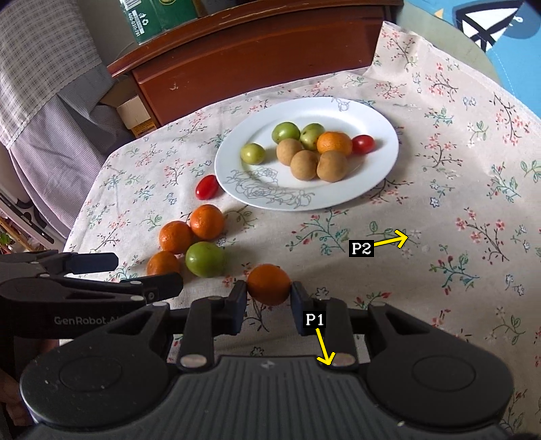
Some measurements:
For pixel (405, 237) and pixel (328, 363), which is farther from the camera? Pixel (405, 237).
